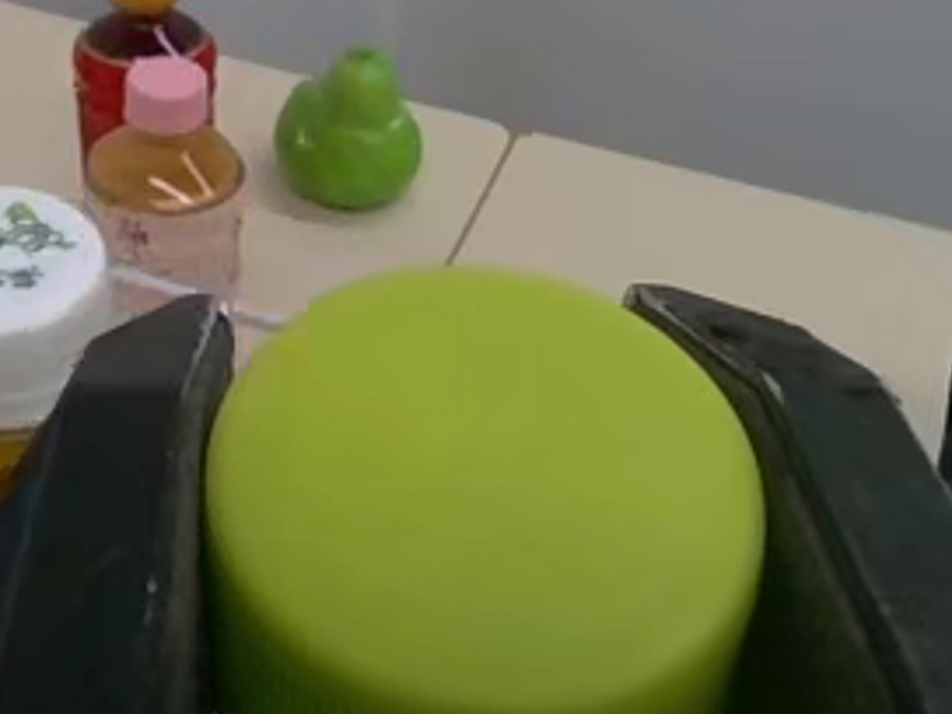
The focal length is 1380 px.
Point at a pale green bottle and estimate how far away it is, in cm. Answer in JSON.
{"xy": [491, 523], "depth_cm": 7.0}
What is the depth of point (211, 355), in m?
0.086
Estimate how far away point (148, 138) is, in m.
0.498
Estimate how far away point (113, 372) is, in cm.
8.1
